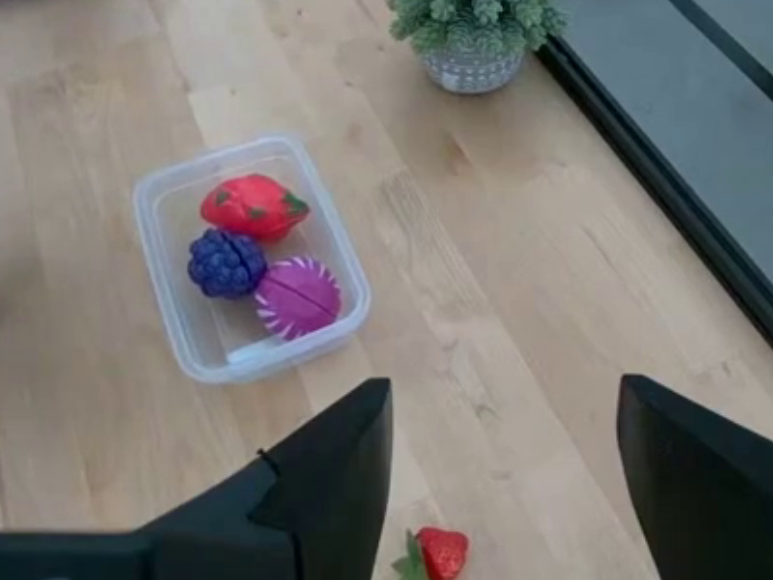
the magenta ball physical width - 5.2cm
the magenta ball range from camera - 39.4cm
